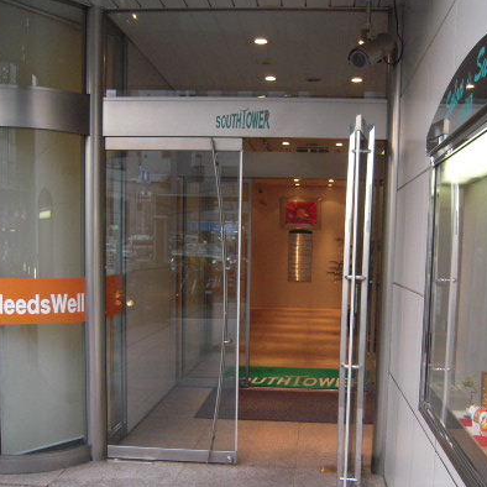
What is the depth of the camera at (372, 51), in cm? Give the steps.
Edges: (347, 57), (396, 44)
Actual size: about 30.2 cm
Size in pixels = sqrt((396 - 347)^2 + (57 - 44)^2) = 51 px
Focal length: about 640 px
Distance from the camera = focal length * actual size / size in pixels = 640 * 30.2 / 51 = 379.0 cm
